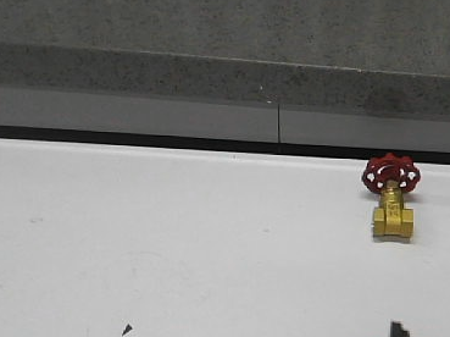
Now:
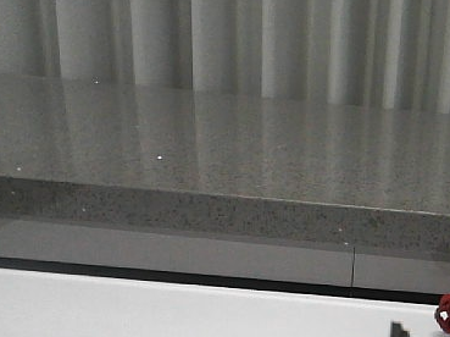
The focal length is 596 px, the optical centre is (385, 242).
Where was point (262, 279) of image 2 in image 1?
[185, 136]
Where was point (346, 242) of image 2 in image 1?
[269, 100]
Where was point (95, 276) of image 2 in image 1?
[4, 138]
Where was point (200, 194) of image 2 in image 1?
[101, 51]
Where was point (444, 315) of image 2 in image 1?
[371, 177]
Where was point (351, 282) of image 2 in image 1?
[275, 138]
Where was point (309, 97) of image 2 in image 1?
out of view
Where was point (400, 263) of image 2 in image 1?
[327, 119]
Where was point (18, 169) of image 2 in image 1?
out of view
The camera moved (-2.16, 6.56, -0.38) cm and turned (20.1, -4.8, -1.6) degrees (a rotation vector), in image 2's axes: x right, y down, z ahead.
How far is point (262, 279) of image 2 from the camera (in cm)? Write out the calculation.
Same point in image 1: (185, 136)
Lens distortion: small
Corrected for the turn = (185, 136) rotated by (-20.1, 4.8, 1.6) degrees = (240, 343)
Shift in y = 343 - 279 = 64 px
Pixels from centre = 343 - 242 = 101 px
Depth = (focal length × move down - pixels from centre × move ahead) / shift = (596 × 6.56 - 101 × (-0.38)) / 64 = (3909.76 - (-38.38)) / 64 = 3948.14 / 64 = 61.7 cm
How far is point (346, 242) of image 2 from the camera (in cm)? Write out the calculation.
Same point in image 1: (269, 100)
Lens distortion: small
Corrected for the turn = (269, 100) rotated by (-20.1, 4.8, 1.6) degrees = (323, 310)
Shift in y = 310 - 242 = 68 px
Pixels from centre = 310 - 242 = 68 px
Depth = (focal length × move down - pixels from centre × move ahead) / shift = (596 × 6.56 - 68 × (-0.38)) / 68 = (3909.76 - (-25.84)) / 68 = 3935.6 / 68 = 57.9 cm
